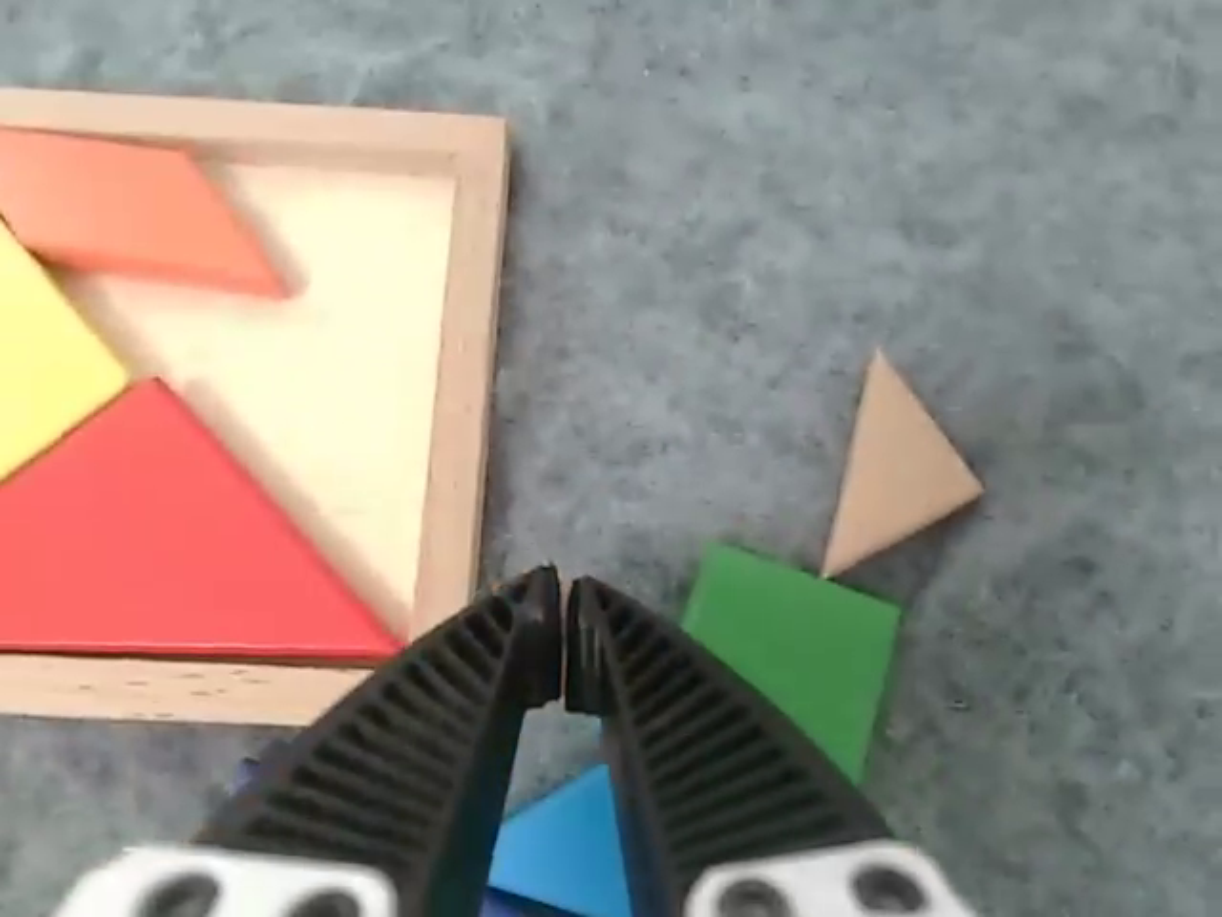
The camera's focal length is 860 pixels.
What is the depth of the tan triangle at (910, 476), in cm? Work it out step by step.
True size: about 2.5 cm
Opposite edges: (846, 462), (982, 493)
Apparent size = sqrt((982 - 846)^2 + (493 - 462)^2) = 139 px
Distance from the camera = focal length * true size / apparent size = 860 * 2.5 / 139 = 15.5 cm
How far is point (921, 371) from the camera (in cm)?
17.4
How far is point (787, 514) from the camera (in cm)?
16.5
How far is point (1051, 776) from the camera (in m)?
0.15
